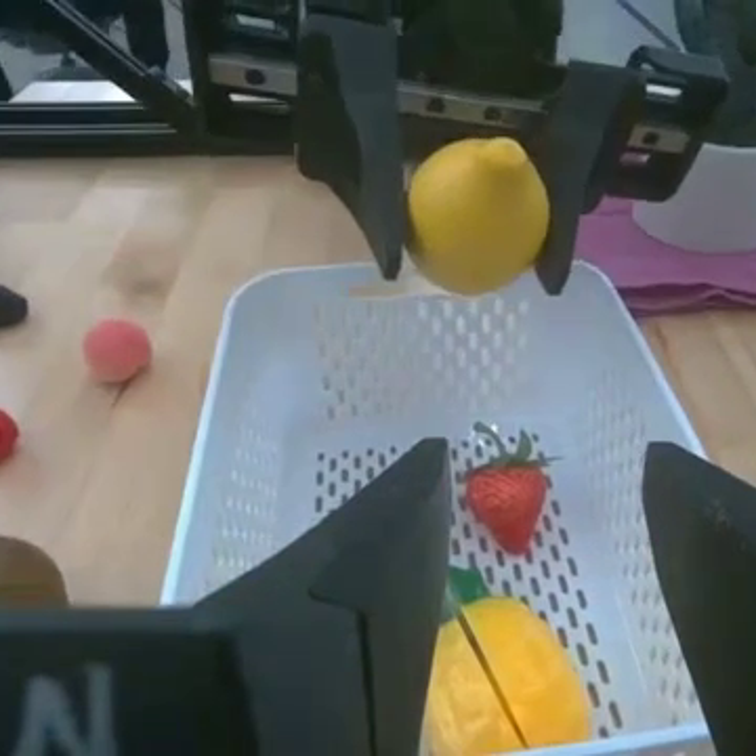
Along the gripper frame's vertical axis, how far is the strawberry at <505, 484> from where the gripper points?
You'd move 3in down.
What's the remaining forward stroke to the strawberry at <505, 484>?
It's 6in.
